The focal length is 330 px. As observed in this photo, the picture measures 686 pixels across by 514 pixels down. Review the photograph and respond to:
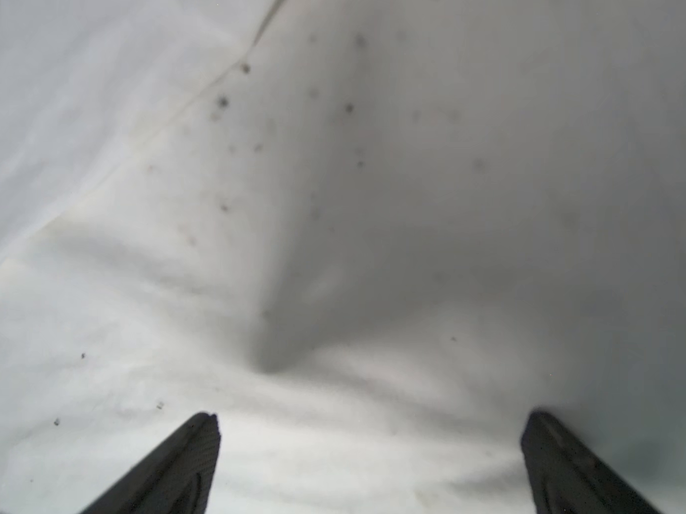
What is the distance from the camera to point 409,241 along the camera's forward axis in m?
0.090

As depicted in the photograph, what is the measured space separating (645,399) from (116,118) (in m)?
0.167

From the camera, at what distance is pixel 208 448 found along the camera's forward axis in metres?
0.096

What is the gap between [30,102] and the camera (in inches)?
4.67

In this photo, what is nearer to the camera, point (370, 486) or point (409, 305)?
point (409, 305)

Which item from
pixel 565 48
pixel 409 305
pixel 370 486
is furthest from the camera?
pixel 370 486

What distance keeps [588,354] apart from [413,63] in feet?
0.269

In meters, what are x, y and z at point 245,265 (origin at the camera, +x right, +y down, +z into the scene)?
(-0.031, 0.002, 0.112)

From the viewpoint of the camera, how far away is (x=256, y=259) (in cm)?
11.0

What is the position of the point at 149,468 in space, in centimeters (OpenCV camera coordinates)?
(-4.1, 4.3, 7.8)

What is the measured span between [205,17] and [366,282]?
8.0 centimetres

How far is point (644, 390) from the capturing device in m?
0.080

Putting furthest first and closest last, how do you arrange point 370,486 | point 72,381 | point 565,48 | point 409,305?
point 72,381
point 370,486
point 409,305
point 565,48

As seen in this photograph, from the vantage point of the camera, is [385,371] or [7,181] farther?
[7,181]

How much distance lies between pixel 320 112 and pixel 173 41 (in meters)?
0.046

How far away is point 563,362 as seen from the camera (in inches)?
3.35

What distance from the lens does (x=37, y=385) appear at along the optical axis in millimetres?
170

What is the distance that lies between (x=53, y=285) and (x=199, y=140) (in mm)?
92

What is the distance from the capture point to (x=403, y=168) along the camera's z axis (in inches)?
3.32

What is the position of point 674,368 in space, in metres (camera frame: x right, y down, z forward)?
(0.082, 0.026, 0.075)

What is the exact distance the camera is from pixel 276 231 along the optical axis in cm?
10.4

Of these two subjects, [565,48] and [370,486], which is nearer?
[565,48]

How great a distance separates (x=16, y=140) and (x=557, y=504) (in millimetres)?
197
